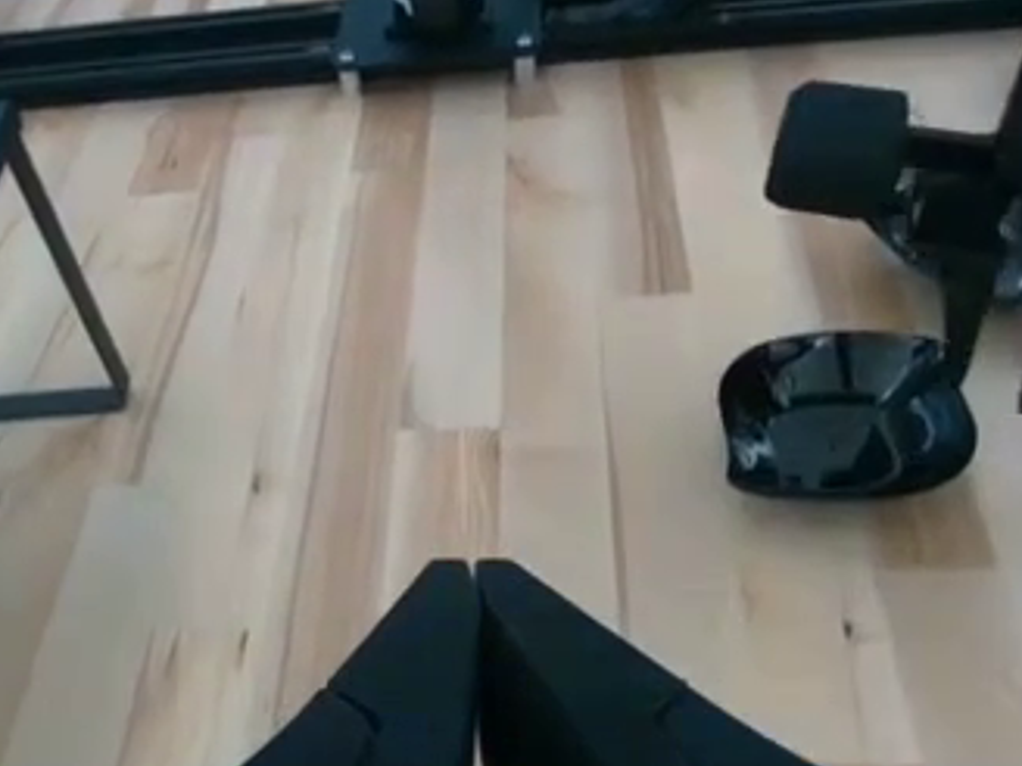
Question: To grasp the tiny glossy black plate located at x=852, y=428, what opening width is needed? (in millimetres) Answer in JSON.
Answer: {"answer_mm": 88}

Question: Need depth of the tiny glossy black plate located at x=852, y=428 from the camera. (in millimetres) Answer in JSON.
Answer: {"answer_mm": 379}

